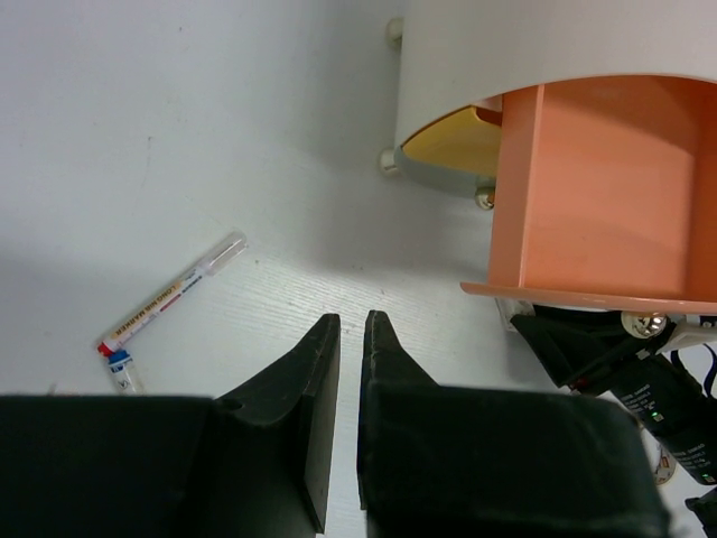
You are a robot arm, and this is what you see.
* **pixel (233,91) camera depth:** 0.36 metres
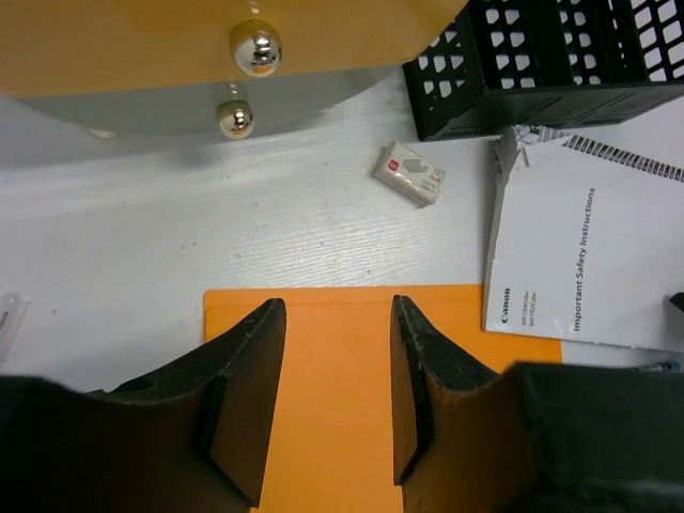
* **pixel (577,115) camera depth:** 0.38 metres
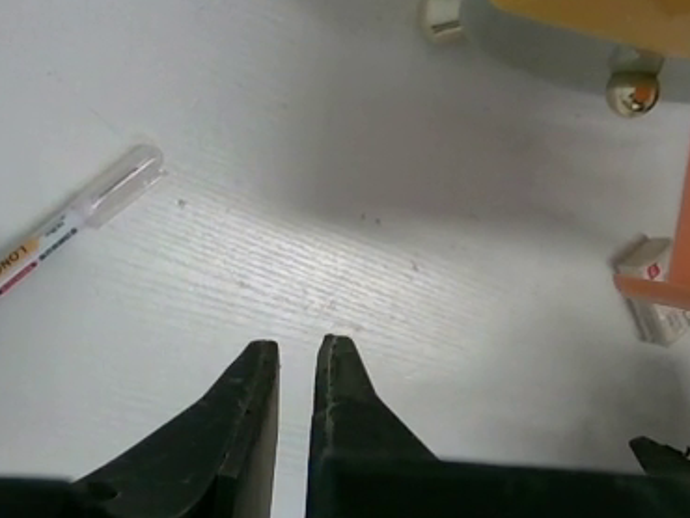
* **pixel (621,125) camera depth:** 0.41 metres
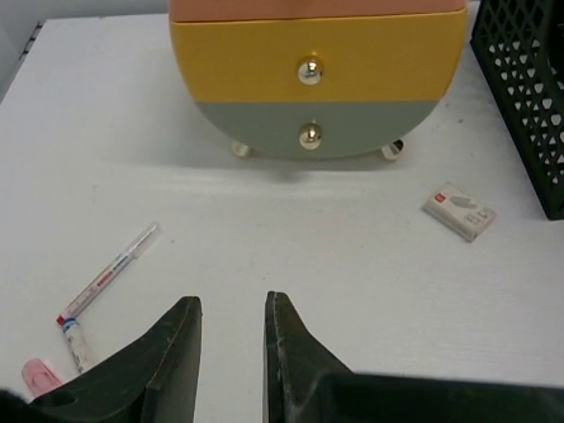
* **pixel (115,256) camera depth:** 0.47 metres
